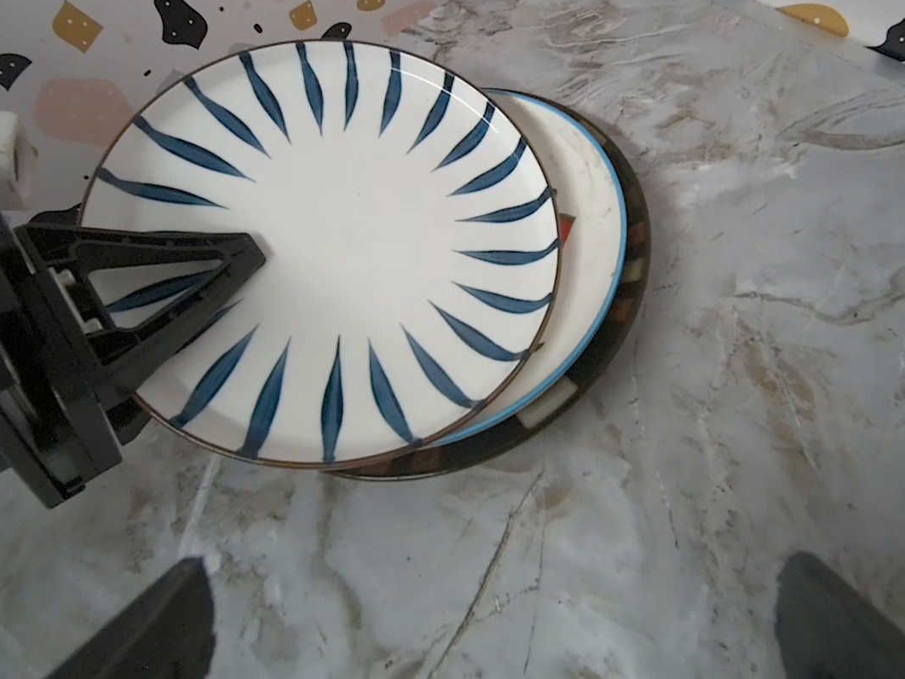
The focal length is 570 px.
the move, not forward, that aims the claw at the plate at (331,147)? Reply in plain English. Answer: The end effector points straight at the plate at (331,147) after shifting 8.0cm left and 0.5cm up.
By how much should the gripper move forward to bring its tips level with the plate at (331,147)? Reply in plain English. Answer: The gripper's remaining advance to be level with the plate at (331,147) is 21.8cm.
